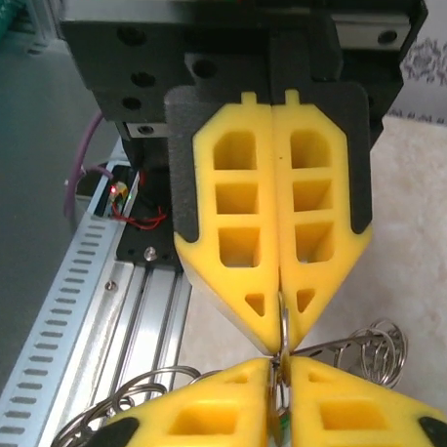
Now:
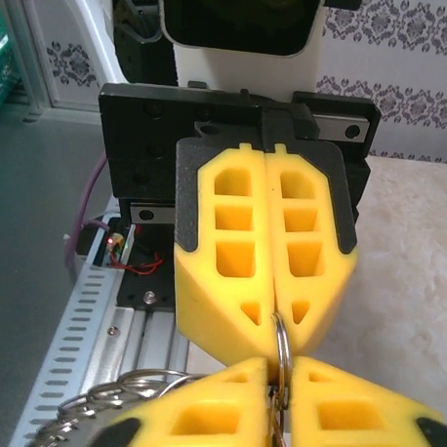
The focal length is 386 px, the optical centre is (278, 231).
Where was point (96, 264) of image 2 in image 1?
[97, 213]
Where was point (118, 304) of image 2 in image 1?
[118, 259]
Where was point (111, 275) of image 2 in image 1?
[112, 227]
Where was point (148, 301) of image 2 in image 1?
[149, 257]
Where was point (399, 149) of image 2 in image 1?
[428, 111]
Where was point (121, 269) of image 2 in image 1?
[122, 222]
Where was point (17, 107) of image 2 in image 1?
[21, 36]
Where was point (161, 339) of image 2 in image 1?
[160, 296]
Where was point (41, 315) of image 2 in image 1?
[38, 264]
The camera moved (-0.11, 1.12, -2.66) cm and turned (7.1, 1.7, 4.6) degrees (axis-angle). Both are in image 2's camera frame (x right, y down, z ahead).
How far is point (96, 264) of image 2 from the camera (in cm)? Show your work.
Match in image 1: (97, 213)
Lens distortion: small
Without the rotation = (97, 213) rotated by (-7.1, -1.7, -4.6) degrees = (83, 276)
Shift in x = 83 − 96 = -13 px
Pixels from centre = 83 − 278 = -195 px
Depth = (focal length × move right − pixels from centre × move ahead) ÷ shift = (386 × (-0.11) − (-195) × (-2.66)) ÷ (-13) = (-42.46 − 518.7) ÷ (-13) = -561.16 ÷ (-13) = 43.2 cm
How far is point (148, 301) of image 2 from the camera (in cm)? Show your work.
Match in image 1: (149, 257)
Lens distortion: small
Without the rotation = (149, 257) rotated by (-7.1, -1.7, -4.6) degrees = (138, 317)
Shift in y = 317 − 301 = 16 px
Pixels from centre = 317 − 231 = 86 px
Depth = (focal length × move down − pixels from centre × move ahead) ÷ shift = (386 × 1.12 − 86 × (-2.66)) ÷ 16 = (432.32 − (-228.76)) ÷ 16 = 661.08 ÷ 16 = 41.3 cm
